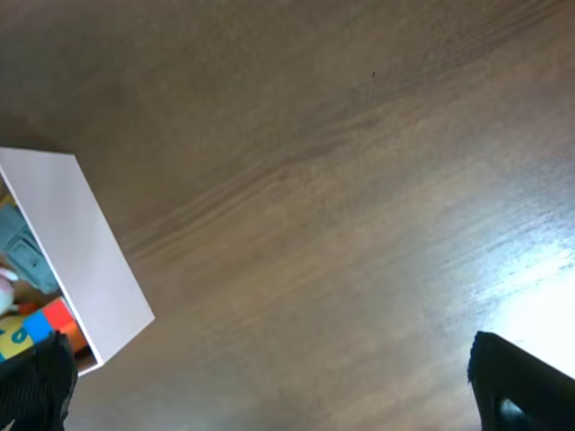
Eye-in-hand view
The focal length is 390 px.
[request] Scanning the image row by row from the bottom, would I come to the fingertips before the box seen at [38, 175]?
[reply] yes
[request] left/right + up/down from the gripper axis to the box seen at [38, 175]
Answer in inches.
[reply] left: 7.5 in and down: 1.3 in
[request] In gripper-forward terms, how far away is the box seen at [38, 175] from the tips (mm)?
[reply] ~236 mm
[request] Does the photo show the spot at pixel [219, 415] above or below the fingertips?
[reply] below
